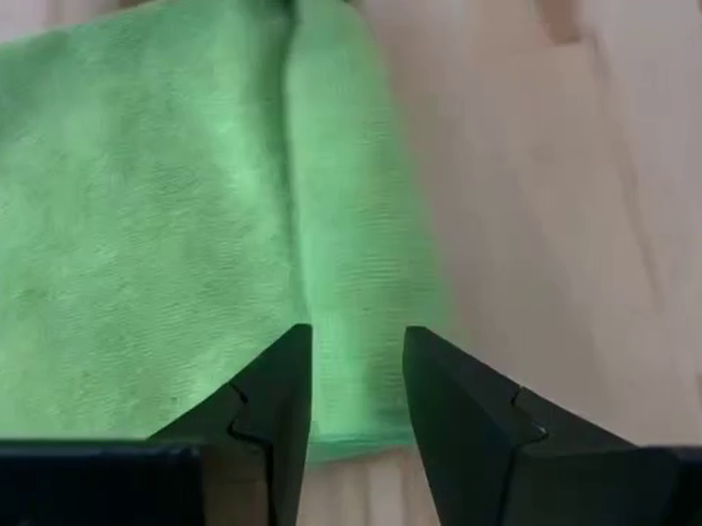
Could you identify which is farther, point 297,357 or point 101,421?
point 101,421

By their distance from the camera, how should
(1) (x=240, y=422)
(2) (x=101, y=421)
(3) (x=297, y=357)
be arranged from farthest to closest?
(2) (x=101, y=421), (3) (x=297, y=357), (1) (x=240, y=422)

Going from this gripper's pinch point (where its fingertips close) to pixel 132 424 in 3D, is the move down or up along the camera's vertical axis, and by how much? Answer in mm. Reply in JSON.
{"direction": "down", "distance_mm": 29}

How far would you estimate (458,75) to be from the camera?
180 mm

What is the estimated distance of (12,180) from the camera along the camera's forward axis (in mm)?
162

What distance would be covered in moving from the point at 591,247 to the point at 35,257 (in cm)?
18.6

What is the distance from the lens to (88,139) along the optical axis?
0.161m

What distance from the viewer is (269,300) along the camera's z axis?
0.466ft

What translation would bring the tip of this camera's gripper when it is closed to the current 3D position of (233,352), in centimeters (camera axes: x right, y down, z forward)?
(-3.9, 0.7, 3.0)

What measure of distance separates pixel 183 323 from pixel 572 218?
13.2cm

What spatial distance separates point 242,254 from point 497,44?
12.6cm

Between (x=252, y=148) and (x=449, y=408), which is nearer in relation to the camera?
(x=449, y=408)

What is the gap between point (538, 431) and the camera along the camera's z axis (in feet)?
0.205

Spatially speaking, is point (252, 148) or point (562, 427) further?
point (252, 148)

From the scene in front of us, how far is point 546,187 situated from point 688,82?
65mm

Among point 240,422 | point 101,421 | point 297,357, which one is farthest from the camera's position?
point 101,421

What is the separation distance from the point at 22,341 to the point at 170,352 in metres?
0.054

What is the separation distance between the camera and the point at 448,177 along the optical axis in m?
0.169

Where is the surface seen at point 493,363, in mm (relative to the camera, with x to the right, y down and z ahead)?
(44, 31, 151)

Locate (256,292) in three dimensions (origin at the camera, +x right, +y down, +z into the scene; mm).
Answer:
(-29, 9, 143)

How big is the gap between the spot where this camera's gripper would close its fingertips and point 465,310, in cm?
5.7

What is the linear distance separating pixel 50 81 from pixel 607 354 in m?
0.212

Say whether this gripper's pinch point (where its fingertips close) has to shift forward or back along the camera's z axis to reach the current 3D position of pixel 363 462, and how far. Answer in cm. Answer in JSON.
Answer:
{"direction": "forward", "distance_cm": 3.5}

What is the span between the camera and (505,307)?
6.11 inches

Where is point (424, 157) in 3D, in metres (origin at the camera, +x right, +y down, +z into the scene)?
(0.026, -0.038, 0.172)

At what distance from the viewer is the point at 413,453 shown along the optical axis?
14.5cm

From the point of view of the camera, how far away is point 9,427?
0.146 m
